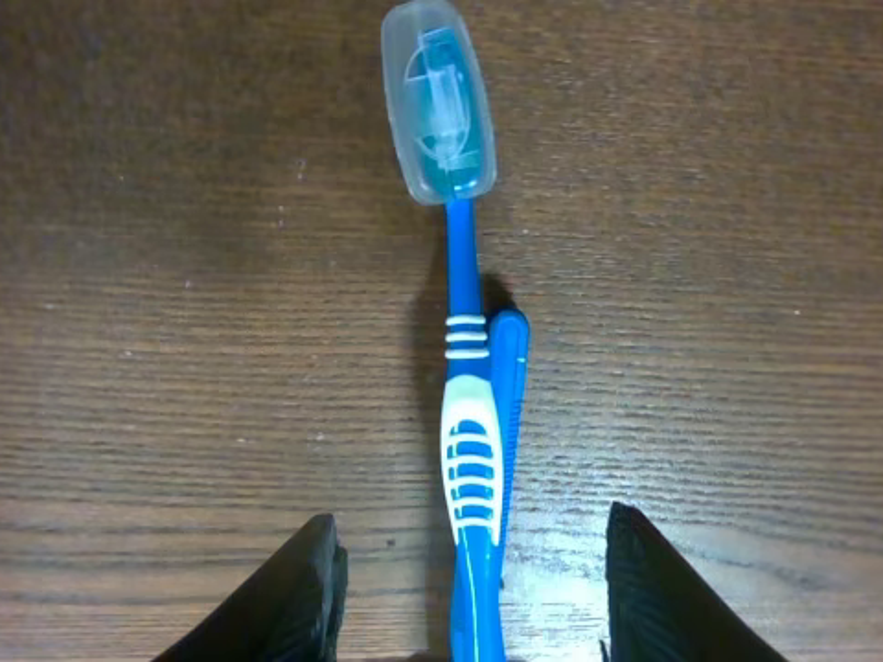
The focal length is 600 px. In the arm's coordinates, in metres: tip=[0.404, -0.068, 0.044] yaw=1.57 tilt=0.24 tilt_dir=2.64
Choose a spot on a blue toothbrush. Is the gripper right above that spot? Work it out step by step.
Blue toothbrush: at (436, 94)
Where the gripper would land: (430, 457)
Error right in the image ≈ 0.001 m
Error up in the image ≈ 0.072 m
Image right, in the arm's axes = (cos(yaw), sin(yaw)) = (cos(1.57), sin(1.57)) = (0.001, 1.000)
Image up, in the arm's axes = (-sin(yaw), cos(yaw)) = (-1.000, 0.001)
Move = error right * image right + error up * image up = 0.001 * (0.001, 1.000) + 0.072 * (-1.000, 0.001) = (-0.072, 0.001) m
New position = tip + move = (0.404, -0.068) + (-0.072, 0.001) = (0.332, -0.067) m
Length of the move = sqrt((-0.072)^2 + 0.001^2) = 0.072 m
Lined up (within 0.02 m)? 0.072 >= 0.02, so no
